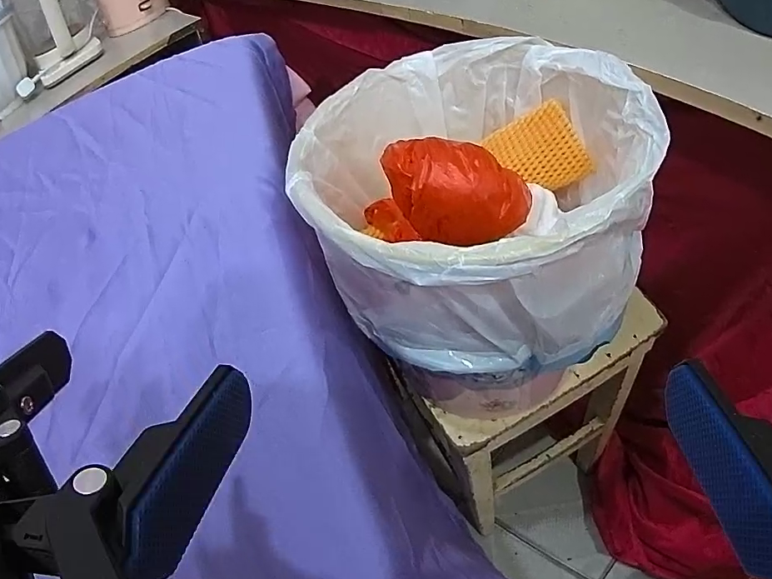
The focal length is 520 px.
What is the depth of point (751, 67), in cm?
36.7
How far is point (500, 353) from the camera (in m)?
0.35
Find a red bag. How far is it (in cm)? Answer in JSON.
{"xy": [456, 191], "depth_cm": 30.9}
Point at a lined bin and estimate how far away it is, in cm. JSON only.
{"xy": [480, 250], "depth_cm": 26.6}
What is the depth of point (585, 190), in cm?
42.9
